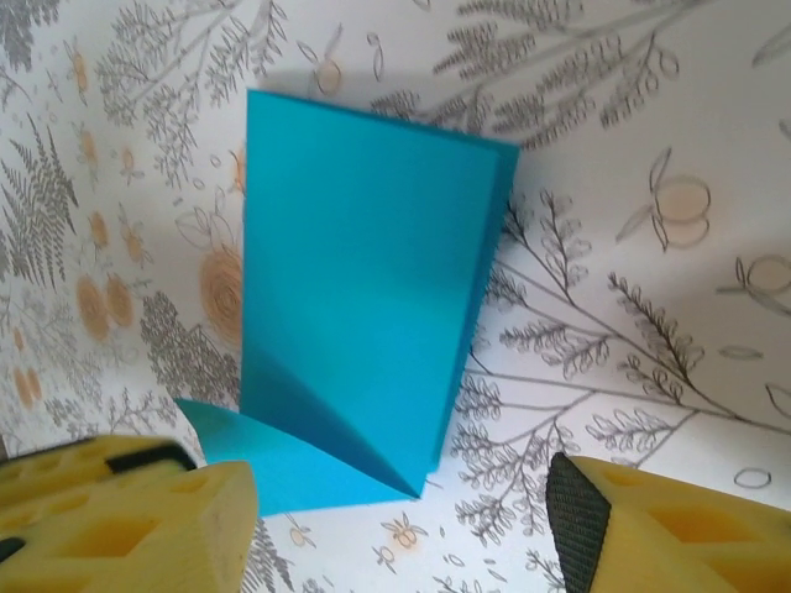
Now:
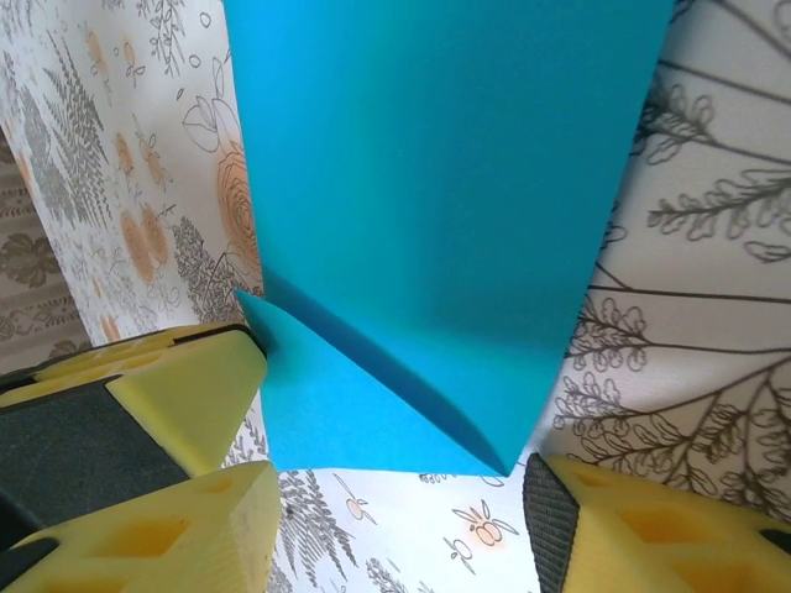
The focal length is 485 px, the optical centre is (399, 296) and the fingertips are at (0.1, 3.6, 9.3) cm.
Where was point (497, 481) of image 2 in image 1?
[411, 500]
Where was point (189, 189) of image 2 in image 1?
[170, 271]
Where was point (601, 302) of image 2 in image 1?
[477, 380]
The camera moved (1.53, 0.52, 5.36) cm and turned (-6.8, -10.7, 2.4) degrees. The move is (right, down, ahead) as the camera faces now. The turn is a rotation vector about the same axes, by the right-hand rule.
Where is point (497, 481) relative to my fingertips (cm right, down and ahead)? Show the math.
In image 1: (411, 500)
Lens distortion: small
With the camera's turn undone = (411, 500) rotated by (6.8, 10.7, -2.4) degrees = (508, 436)
Shift in y = 436 - 481 = -45 px
Pixels from centre = 436 - 296 = 140 px
Depth = (focal length * move down - pixels from centre * move ahead) / shift = (485 * 0.52 - 140 * 5.36) / (-45) = (252.2 - 750.4) / (-45) = -498.2 / (-45) = 11.1 cm
Right of the camera = (x - centre x) * depth / focal length = (497 - 399) * 11.1 / 485 = 2.2 cm
Down from the camera = (y - centre y) * depth / focal length = (481 - 296) * 11.1 / 485 = 4.2 cm
Offset = (right, down, depth) - fingertips = (2.2, 4.2, 11.1) - (0.1, 3.6, 9.3) = (2.1, 0.6, 1.8) cm
Is that point where the fingertips would close? maybe
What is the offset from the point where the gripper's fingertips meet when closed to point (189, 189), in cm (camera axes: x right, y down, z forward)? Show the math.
In image 1: (170, 271)
Lens distortion: small
With the camera's turn undone = (170, 271) rotated by (6.8, 10.7, -2.4) degrees = (269, 223)
Shift in x = 269 - 189 = 80 px
Pixels from centre = 269 - 399 = -130 px
Depth = (focal length * move right - pixels from centre * move ahead) / shift = (485 * 1.53 - (-130) * 5.36) / 80 = (742.05 - (-696.8)) / 80 = 1438.85 / 80 = 18.0 cm
Right of the camera = (x - centre x) * depth / focal length = (189 - 399) * 18.0 / 485 = -7.8 cm
Down from the camera = (y - centre y) * depth / focal length = (189 - 296) * 18.0 / 485 = -4.0 cm
Offset = (right, down, depth) - fingertips = (-7.8, -4.0, 18.0) - (0.1, 3.6, 9.3) = (-7.9, -7.6, 8.7) cm
Is that point where the fingertips would close? no
